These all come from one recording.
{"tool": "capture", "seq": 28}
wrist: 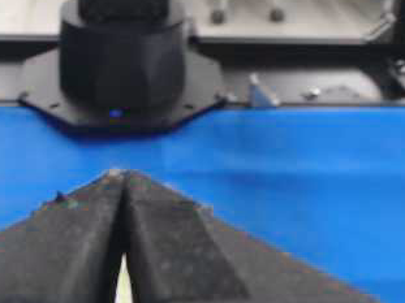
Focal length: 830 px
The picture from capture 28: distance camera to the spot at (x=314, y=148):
746 millimetres
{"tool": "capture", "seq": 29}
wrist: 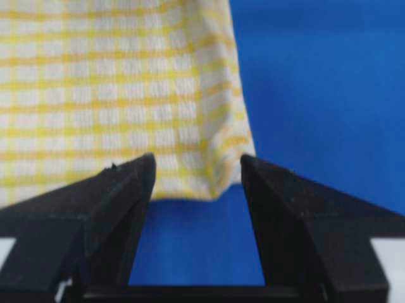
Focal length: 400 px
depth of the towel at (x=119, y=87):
215 millimetres
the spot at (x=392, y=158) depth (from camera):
229 millimetres
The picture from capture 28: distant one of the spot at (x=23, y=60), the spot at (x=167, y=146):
the spot at (x=23, y=60)
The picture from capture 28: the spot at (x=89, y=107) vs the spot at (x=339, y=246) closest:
the spot at (x=339, y=246)
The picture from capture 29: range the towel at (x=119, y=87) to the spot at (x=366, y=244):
164 millimetres
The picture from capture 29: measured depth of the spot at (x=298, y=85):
233 millimetres
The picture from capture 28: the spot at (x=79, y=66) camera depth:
754 millimetres
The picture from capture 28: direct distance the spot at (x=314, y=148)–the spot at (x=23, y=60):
334 millimetres
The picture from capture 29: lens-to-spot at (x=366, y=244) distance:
77 millimetres
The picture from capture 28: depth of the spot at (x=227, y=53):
926 millimetres
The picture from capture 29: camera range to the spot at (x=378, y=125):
232 millimetres
